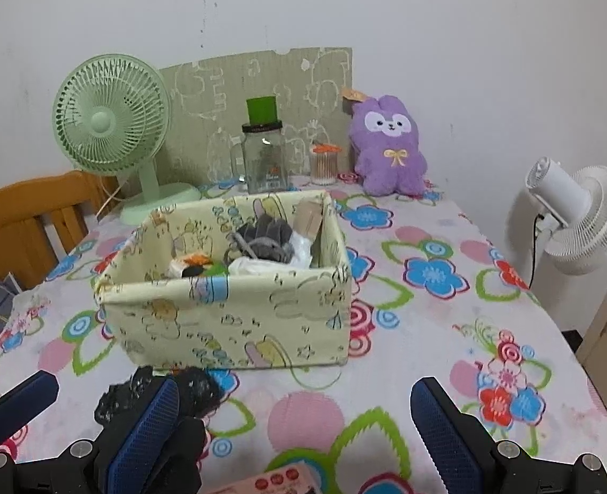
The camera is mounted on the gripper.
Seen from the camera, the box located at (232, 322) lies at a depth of 0.23 m.
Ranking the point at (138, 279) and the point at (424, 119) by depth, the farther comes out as the point at (424, 119).
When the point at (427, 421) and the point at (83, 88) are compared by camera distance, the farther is the point at (83, 88).
